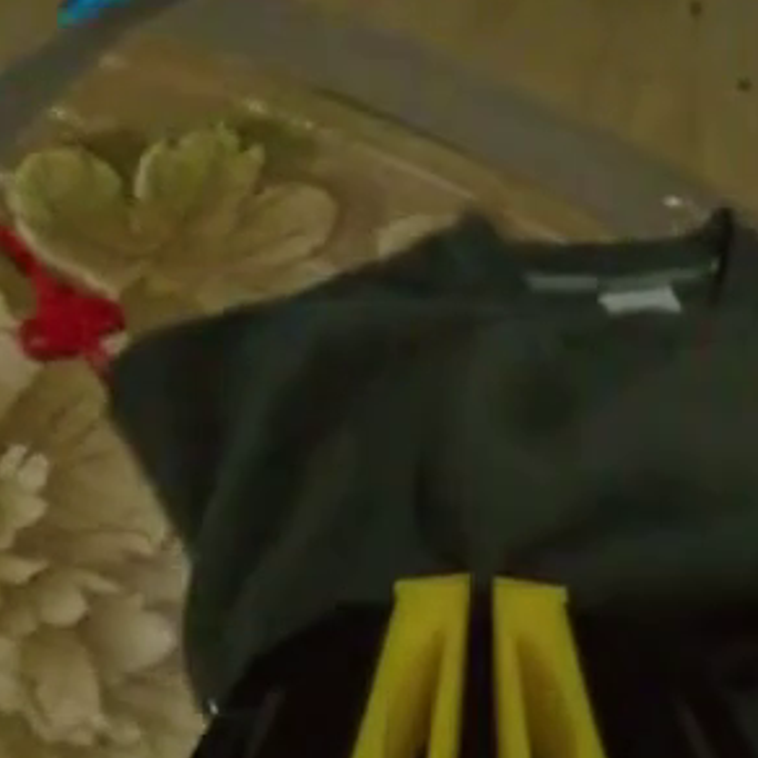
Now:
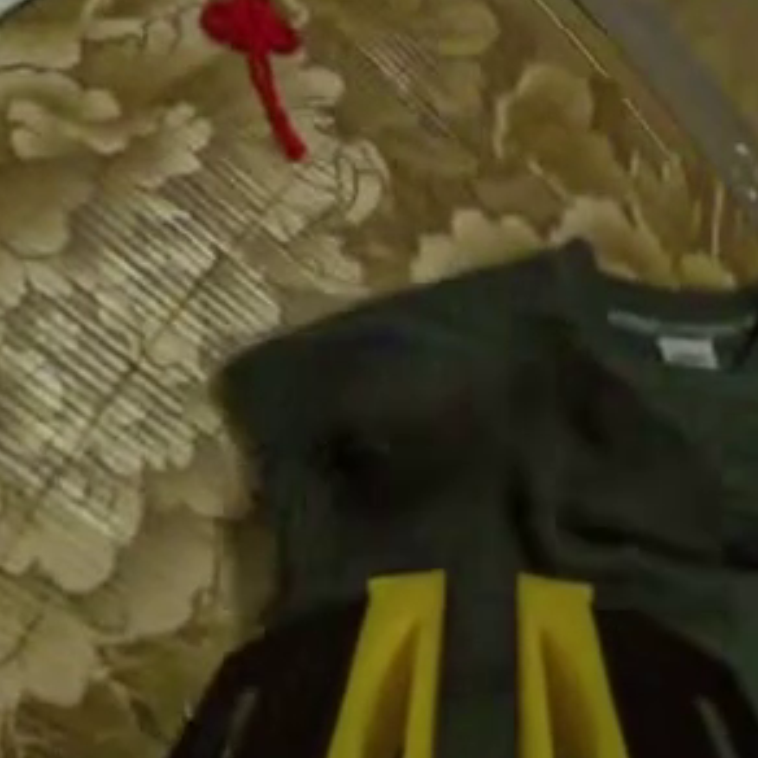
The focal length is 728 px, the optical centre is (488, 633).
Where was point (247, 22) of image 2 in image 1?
[65, 323]
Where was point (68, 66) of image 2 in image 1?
out of view
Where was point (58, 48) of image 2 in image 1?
out of view
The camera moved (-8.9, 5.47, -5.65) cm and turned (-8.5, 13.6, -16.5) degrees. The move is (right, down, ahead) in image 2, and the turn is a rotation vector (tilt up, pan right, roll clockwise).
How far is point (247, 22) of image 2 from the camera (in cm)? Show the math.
Match in image 1: (65, 323)
Lens distortion: too large to triangulate
Depth ≈ 26.5 cm
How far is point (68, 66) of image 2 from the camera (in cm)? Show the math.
Match in image 1: out of view, so can't triangulate
Depth ≈ 22.3 cm
